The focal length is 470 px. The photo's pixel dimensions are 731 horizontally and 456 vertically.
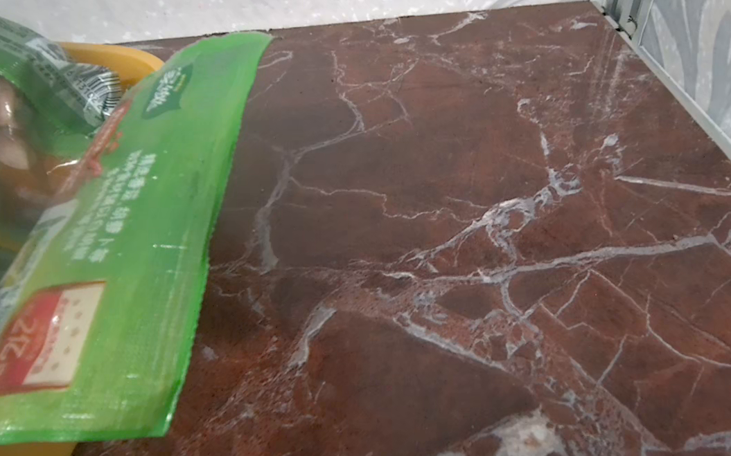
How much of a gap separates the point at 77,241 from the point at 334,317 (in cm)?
10.6

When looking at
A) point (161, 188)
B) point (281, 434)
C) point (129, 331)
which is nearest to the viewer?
point (129, 331)

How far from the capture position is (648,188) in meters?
0.24

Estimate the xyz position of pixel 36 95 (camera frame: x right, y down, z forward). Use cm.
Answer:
(-12.3, -4.8, 21.4)

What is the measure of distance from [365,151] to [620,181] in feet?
0.50

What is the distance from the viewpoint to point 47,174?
0.722 ft

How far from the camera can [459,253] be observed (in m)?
0.23

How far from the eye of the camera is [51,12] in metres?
0.42

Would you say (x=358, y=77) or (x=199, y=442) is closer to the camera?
(x=199, y=442)

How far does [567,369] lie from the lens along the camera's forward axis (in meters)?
0.18

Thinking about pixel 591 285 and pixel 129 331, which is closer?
pixel 129 331

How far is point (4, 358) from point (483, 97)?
270 millimetres

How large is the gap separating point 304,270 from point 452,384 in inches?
3.53

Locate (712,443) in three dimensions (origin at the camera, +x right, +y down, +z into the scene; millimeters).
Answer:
(133, 78, 155)

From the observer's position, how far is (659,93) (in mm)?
293

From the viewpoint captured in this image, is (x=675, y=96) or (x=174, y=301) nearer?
(x=174, y=301)

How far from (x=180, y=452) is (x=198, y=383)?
0.99 inches

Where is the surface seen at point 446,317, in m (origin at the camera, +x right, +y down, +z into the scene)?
(0.038, 0.038, 0.209)

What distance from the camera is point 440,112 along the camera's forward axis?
0.30 meters

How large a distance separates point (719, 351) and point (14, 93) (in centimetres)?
30.2

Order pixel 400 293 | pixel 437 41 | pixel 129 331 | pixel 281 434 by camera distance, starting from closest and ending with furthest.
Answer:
pixel 129 331
pixel 281 434
pixel 400 293
pixel 437 41

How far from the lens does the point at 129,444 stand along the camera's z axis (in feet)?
0.65

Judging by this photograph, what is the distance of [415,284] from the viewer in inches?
8.77
